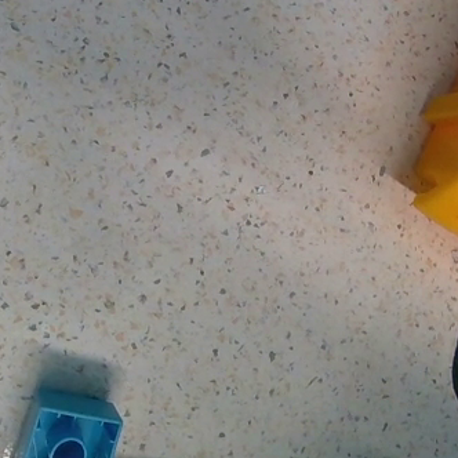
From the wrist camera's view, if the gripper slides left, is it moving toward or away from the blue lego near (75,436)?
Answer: toward
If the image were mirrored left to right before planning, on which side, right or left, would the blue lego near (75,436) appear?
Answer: right
